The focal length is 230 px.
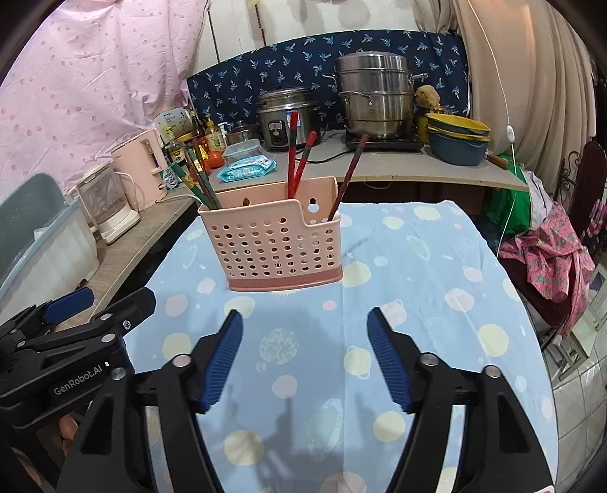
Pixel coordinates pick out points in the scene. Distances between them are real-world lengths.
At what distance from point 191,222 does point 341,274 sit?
51.5cm

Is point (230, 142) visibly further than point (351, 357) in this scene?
Yes

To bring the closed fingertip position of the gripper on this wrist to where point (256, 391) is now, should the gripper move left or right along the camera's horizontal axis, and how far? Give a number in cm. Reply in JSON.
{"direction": "left", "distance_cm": 5.9}

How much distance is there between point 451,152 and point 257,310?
0.72 meters

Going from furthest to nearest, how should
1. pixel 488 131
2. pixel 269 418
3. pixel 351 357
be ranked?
pixel 488 131
pixel 351 357
pixel 269 418

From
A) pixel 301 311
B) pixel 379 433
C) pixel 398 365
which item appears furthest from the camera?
pixel 301 311

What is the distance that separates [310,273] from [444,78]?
1079 mm

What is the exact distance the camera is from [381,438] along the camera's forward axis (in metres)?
0.18

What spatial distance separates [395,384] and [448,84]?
3.894ft

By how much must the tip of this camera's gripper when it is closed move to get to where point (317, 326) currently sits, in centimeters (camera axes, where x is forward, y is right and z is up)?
(17.1, 1.5, -5.8)

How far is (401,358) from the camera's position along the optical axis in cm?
7.3

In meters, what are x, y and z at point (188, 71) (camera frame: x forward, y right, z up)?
(0.905, -0.664, 1.045)

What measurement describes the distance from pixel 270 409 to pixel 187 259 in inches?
13.77

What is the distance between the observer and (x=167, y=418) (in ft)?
0.15

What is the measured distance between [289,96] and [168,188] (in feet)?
1.94

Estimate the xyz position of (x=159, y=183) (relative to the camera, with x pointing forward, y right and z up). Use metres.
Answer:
(0.667, -0.500, 0.245)

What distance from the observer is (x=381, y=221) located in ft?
1.51

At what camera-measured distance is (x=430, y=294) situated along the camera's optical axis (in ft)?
1.00

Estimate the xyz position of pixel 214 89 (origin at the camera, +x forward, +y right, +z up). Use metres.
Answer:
(0.972, -0.488, 0.895)

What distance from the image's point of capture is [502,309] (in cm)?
25.4

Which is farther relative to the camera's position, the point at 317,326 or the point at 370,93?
the point at 370,93

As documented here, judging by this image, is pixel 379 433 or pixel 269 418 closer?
pixel 379 433

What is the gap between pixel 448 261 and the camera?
34.9 cm

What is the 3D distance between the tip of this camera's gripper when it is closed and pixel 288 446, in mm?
174

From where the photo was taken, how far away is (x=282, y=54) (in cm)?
81.1

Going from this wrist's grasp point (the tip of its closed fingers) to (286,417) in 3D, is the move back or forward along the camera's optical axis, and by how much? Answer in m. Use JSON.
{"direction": "forward", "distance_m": 0.083}

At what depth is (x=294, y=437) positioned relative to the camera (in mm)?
193
